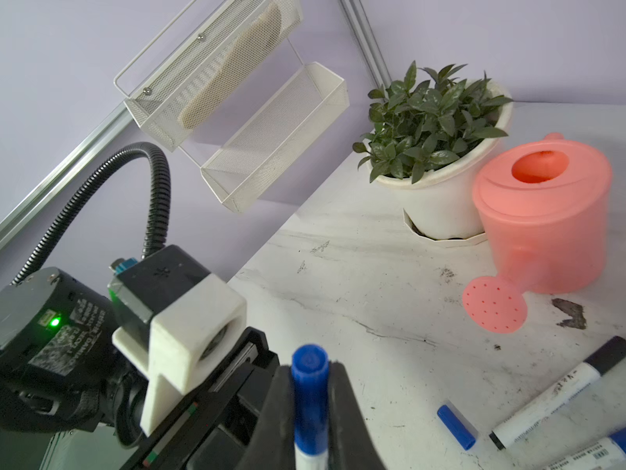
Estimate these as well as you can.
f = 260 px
1. depth from camera for point [277, 262]
(in inches)
23.8 inches
2. The pink plastic watering can seen at [542, 220] to the loose blue cap seen at [456, 426], how far? (in inches)
7.7 inches
3. Estimate how far from the lens point [292, 407] is. (in inches)
3.0 inches
4. Estimate how far from the lens the loose blue cap seen at [456, 426] is. (in inches)
10.3 inches
5. Depth estimate for the pink plastic watering can seen at [542, 220], please. (in inches)
8.5 inches
6. Which one is more distant from the lens: point [332, 198] or point [480, 144]?
Point [332, 198]
7. Give me the range from the camera to point [321, 440]. (in inches)
3.4 inches
8. Is distance camera to point [288, 161] smaller than 9 inches?
No
